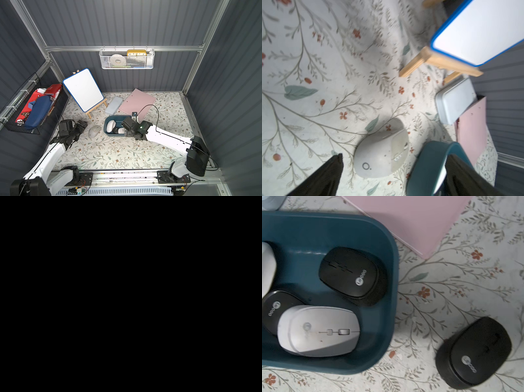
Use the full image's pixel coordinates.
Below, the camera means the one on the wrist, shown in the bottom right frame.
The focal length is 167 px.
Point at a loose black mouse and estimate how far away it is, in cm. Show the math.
Location: (474, 353)
Endpoints: (441, 376), (507, 333)
Apparent span = √((507 - 441)² + (376 - 333)²) = 79 px
Real span ≈ 9.9 cm
Distance from the camera = focal length × real span / apparent span = 167 × 9.9 / 79 = 20.9 cm
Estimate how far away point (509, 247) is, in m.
0.237
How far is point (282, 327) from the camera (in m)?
0.190
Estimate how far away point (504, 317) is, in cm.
22.8
